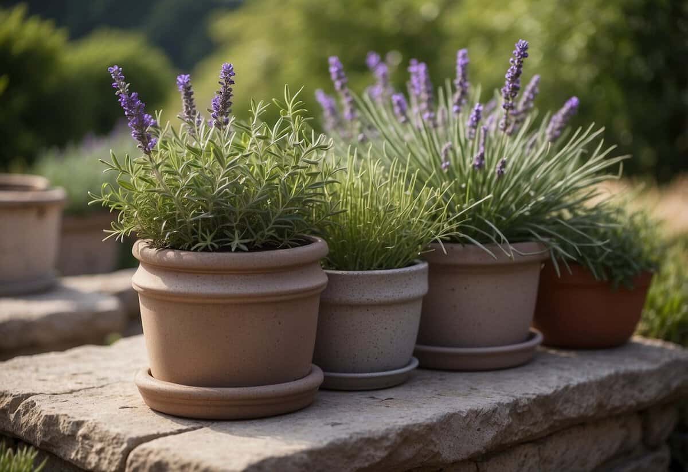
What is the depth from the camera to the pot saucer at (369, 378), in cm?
258.6
